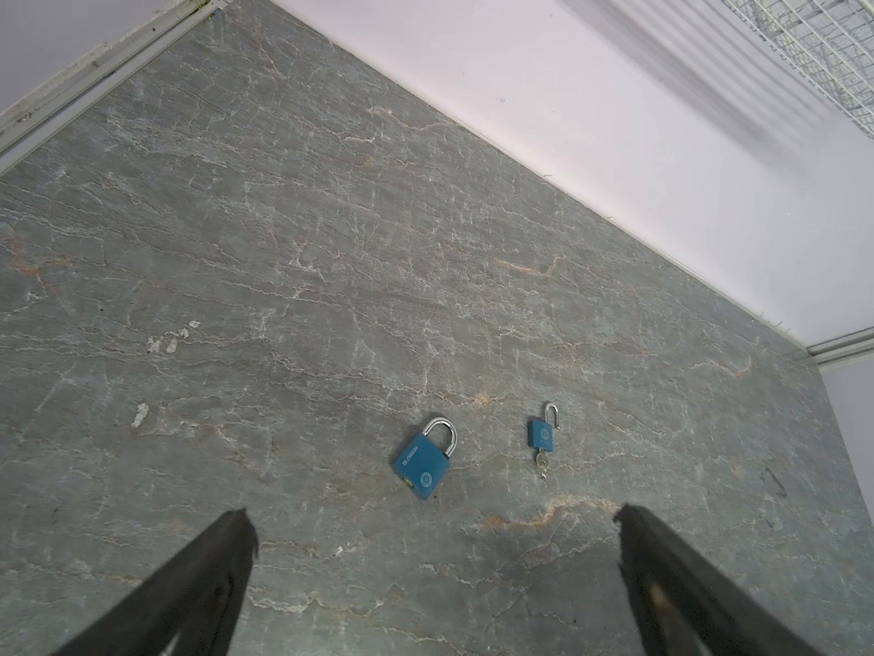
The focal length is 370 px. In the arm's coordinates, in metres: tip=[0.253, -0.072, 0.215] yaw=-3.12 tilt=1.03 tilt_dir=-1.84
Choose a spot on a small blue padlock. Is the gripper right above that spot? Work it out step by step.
Small blue padlock: at (423, 463)
Spot straight below the gripper: (298, 538)
Error right in the picture ≈ 0.088 m
Error up in the picture ≈ 0.050 m
Picture right, in the arm's axes = (cos(yaw), sin(yaw)) = (cos(-3.12), sin(-3.12)) = (-1.000, -0.022)
Picture up, in the arm's axes = (-sin(yaw), cos(yaw)) = (0.022, -1.000)
Move = error right × picture right + error up × picture up = 0.088 × (-1.000, -0.022) + 0.050 × (0.022, -1.000) = (-0.087, -0.052) m
Target = tip + move = (0.253, -0.072) + (-0.087, -0.052) = (0.166, -0.124) m
Distance to move = √((-0.087)² + (-0.052)²) = 0.101 m
Lined up (within 0.02 m)? 0.101 ≥ 0.02, so no
